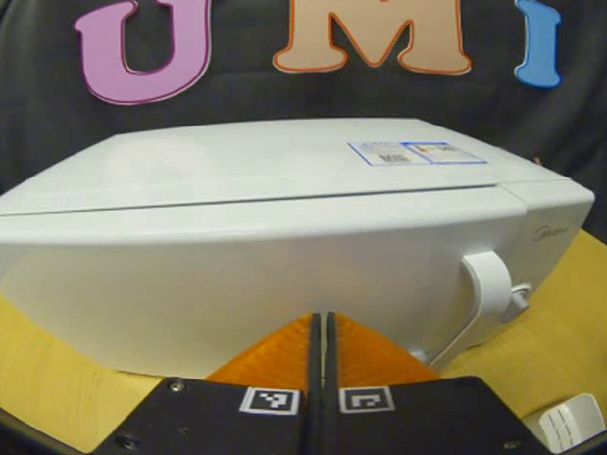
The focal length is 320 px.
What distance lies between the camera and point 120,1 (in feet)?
1.061

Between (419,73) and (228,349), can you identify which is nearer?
(228,349)

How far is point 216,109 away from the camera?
0.477m

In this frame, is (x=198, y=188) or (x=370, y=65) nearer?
(x=198, y=188)

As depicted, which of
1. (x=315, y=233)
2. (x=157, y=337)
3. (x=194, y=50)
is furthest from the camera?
(x=194, y=50)

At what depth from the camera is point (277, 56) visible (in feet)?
1.383

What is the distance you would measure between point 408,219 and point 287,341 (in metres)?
0.074

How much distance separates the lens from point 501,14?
0.341 m

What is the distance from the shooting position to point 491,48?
393mm

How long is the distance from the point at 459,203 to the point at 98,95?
0.592 meters

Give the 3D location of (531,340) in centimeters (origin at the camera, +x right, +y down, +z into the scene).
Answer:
(26.2, 15.8, 27.2)

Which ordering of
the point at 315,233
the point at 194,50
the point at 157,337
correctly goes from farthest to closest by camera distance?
the point at 194,50 → the point at 157,337 → the point at 315,233

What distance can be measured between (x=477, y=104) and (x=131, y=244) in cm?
59.0

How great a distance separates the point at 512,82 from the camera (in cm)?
43.8

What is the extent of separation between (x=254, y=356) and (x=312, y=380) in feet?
0.091

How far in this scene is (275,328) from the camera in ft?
0.516

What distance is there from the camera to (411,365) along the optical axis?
0.096 metres

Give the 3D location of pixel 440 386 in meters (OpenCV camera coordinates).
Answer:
(0.038, 0.053, 0.073)

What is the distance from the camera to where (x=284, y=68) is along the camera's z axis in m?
0.435

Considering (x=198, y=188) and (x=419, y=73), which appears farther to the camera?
(x=419, y=73)

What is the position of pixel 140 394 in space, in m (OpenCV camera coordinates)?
(-0.162, 0.189, 0.236)

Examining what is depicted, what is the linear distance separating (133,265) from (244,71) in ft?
1.444

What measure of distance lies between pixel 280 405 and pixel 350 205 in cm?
9.2
